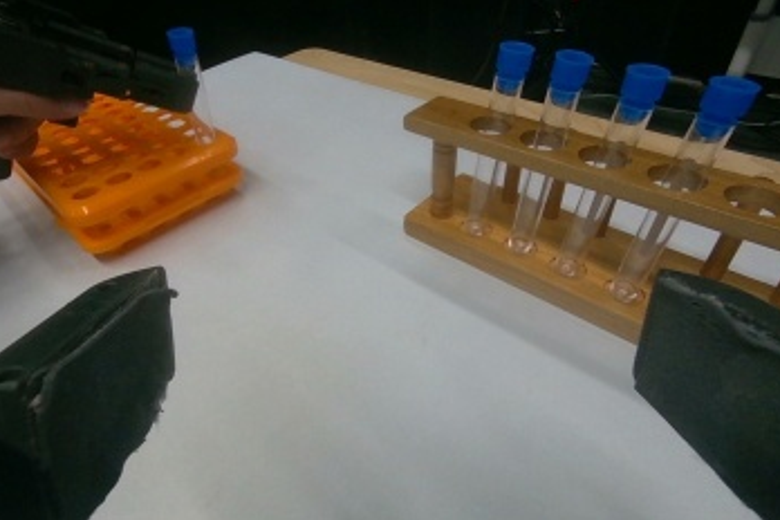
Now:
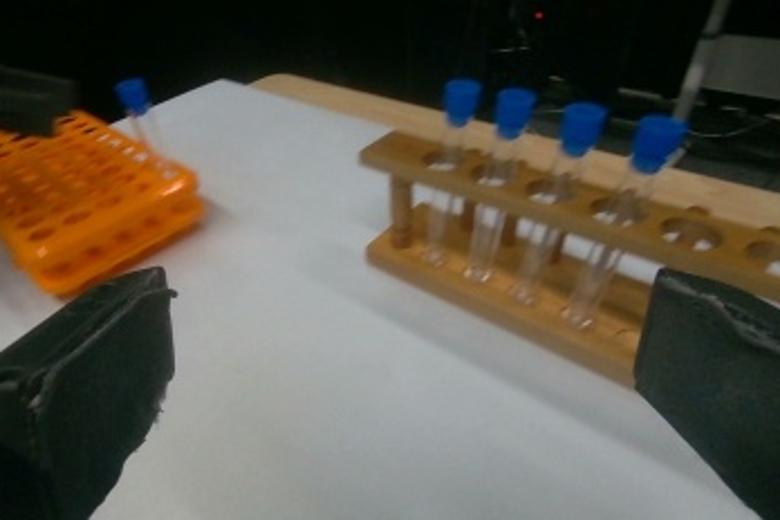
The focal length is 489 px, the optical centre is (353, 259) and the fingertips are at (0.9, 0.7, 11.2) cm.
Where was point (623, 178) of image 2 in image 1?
[683, 146]
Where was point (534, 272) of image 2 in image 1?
[579, 245]
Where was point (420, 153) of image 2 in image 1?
[466, 118]
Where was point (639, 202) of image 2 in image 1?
[701, 170]
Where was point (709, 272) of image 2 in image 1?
[777, 239]
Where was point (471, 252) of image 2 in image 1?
[514, 223]
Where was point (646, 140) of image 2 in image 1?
[716, 100]
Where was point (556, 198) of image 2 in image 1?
[611, 164]
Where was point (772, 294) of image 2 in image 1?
out of view
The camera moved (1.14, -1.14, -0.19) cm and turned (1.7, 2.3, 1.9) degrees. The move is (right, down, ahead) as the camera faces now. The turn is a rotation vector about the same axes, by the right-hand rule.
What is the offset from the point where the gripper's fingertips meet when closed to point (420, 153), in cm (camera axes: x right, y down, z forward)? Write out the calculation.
Match in image 1: (466, 118)
Lens distortion: small
Without the rotation = (466, 118) rotated by (-1.7, -2.3, -1.9) degrees = (440, 131)
Shift in y = 131 − 153 = -22 px
Pixels from centre = 131 − 259 = -128 px
Depth = (focal length × move down − pixels from centre × move ahead) ÷ shift = (489 × (-1.14) − (-128) × (-0.19)) ÷ (-22) = (-557.46 − 24.32) ÷ (-22) = -581.78 ÷ (-22) = 26.4 cm
Right of the camera = (x − centre x) × depth ÷ focal length = (420 − 353) × 26.4 ÷ 489 = 3.6 cm
Down from the camera = (y − centre y) × depth ÷ focal length = (153 − 259) × 26.4 ÷ 489 = -5.7 cm
Offset = (right, down, depth) − fingertips = (3.6, -5.7, 26.4) − (0.9, 0.7, 11.2) = (2.7, -6.4, 15.2) cm
Between the fingers? no
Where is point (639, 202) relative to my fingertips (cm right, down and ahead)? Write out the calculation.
Match in image 1: (701, 170)
Lens distortion: small
Without the rotation = (701, 170) rotated by (-1.7, -2.3, -1.9) degrees = (668, 176)
Shift in x = 668 − 639 = 29 px
Pixels from centre = 668 − 353 = 315 px
Depth = (focal length × move right − pixels from centre × move ahead) ÷ shift = (489 × 1.14 − 315 × (-0.19)) ÷ 29 = (557.46 − (-59.85)) ÷ 29 = 617.31 ÷ 29 = 21.3 cm
Right of the camera = (x − centre x) × depth ÷ focal length = (639 − 353) × 21.3 ÷ 489 = 12.5 cm
Down from the camera = (y − centre y) × depth ÷ focal length = (202 − 259) × 21.3 ÷ 489 = -2.5 cm
Offset = (right, down, depth) − fingertips = (12.5, -2.5, 21.3) − (0.9, 0.7, 11.2) = (11.6, -3.2, 10.1) cm
Between the fingers? no
